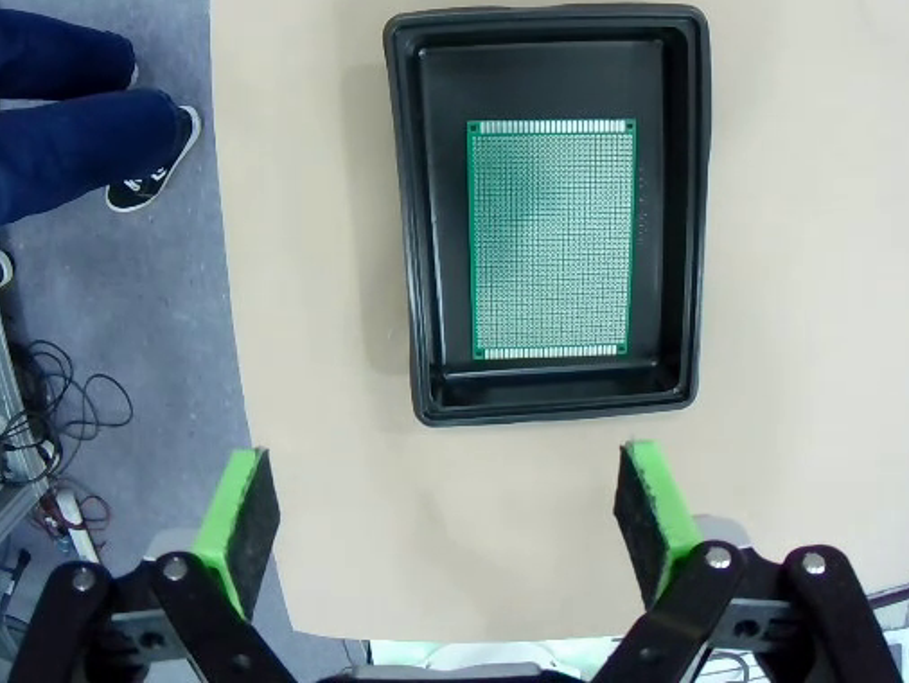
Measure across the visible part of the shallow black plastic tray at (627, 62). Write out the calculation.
Real size: about 13.4 cm
Edge pixels: (405, 219), (705, 203)
Size in the image = sqrt((705 - 405)^2 + (219 - 203)^2) = 300 px
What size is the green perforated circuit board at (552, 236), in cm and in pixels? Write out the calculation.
Real size: about 11.8 cm
Edge pixels: (552, 121), (552, 356)
Size in the image = 356 - 121 = 235 px
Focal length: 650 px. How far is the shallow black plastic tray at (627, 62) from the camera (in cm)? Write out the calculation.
Distance = focal length * real size / size in the image = 650 * 13.4 / 300 = 29.0 cm
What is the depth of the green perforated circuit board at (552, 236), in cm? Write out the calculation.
Distance = focal length * real size / size in the image = 650 * 11.8 / 235 = 32.6 cm
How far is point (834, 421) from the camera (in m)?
0.339
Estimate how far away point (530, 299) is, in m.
0.319
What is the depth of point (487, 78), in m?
0.288
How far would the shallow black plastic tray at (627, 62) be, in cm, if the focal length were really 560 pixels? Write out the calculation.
Distance = focal length * real size / size in the image = 560 * 13.4 / 300 = 25.0 cm
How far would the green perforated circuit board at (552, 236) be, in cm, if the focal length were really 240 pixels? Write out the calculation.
Distance = focal length * real size / size in the image = 240 * 11.8 / 235 = 12.1 cm
